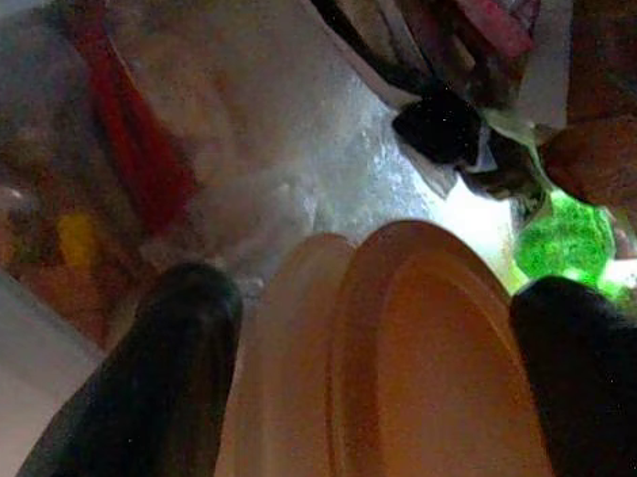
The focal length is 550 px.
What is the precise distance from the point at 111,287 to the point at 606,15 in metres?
0.312

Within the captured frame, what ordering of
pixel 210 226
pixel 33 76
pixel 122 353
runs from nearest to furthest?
pixel 122 353
pixel 33 76
pixel 210 226

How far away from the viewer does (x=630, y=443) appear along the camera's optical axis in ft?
0.214

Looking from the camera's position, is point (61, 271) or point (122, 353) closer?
point (122, 353)

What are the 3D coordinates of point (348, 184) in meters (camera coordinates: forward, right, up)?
(0.365, 0.021, 0.035)

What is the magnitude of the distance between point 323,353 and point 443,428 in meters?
0.045

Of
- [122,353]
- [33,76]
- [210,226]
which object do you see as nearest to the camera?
[122,353]

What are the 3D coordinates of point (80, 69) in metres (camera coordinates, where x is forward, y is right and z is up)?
(0.292, -0.123, 0.087)

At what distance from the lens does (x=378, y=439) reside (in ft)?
0.316

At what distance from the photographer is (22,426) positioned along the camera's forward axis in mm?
113

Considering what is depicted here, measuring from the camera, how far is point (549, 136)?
28.8 cm

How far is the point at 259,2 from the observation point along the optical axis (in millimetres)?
300

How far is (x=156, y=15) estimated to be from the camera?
0.302 metres

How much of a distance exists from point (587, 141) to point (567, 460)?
0.240 meters

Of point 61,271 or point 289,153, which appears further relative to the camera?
point 289,153

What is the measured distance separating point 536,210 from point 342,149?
14.4cm

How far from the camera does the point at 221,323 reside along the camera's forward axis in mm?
86

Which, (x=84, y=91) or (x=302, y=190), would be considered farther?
(x=302, y=190)

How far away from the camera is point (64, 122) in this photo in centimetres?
29.3

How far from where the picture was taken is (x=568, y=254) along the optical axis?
0.367 metres

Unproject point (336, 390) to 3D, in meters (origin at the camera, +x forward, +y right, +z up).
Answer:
(0.098, 0.003, -0.027)

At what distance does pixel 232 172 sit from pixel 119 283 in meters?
0.094

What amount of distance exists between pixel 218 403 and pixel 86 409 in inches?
1.05
